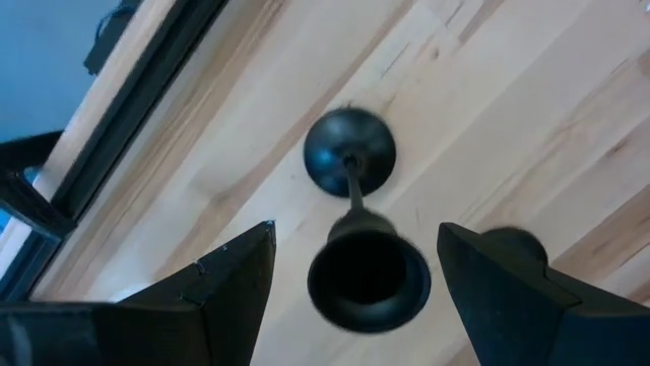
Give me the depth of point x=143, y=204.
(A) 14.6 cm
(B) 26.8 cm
B
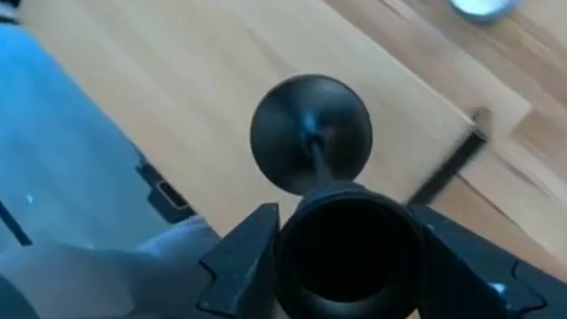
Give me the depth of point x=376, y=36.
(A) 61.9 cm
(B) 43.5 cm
B
